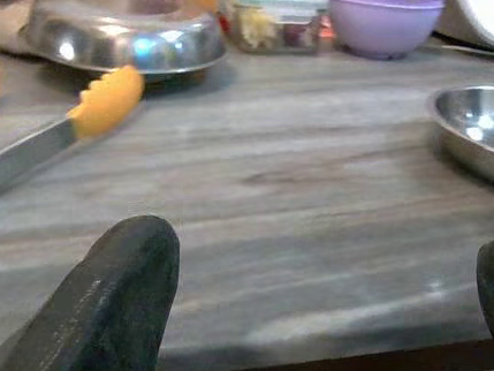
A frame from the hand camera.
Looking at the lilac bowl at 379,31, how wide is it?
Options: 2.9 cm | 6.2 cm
6.2 cm
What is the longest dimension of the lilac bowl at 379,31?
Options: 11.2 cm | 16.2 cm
11.2 cm
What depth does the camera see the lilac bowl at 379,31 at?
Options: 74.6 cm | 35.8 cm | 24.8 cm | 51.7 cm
51.7 cm
